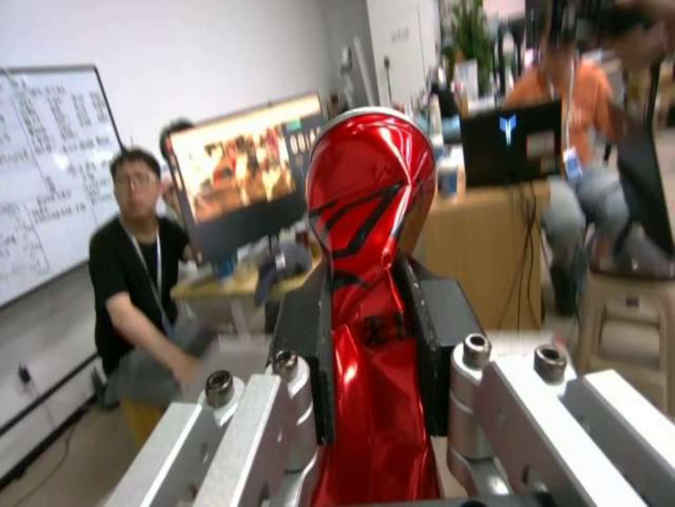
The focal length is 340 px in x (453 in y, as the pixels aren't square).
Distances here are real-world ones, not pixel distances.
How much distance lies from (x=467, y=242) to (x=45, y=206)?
2371mm

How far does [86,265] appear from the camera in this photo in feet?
7.443

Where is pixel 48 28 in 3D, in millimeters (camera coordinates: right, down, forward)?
(-1772, -1055, 2095)

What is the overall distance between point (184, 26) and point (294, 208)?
243.0cm

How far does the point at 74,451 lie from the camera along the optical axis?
2.020 meters

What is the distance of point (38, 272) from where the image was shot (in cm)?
196.7

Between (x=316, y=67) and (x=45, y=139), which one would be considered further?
(x=316, y=67)

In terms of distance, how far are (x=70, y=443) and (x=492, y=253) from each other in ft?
8.427

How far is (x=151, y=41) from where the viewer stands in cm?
270.8

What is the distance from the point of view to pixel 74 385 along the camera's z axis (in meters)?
2.266

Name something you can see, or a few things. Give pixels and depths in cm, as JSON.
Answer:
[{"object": "can", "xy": [368, 203], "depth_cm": 13.2}]

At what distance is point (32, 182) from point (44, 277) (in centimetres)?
41.6

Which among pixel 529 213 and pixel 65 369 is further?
pixel 65 369

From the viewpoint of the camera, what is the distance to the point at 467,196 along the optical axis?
1586mm

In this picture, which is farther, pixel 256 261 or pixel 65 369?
pixel 65 369

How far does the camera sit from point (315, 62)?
5.086 m

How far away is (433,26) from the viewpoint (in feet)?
14.706

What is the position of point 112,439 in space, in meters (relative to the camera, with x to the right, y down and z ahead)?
(-1.341, 0.823, 2.039)
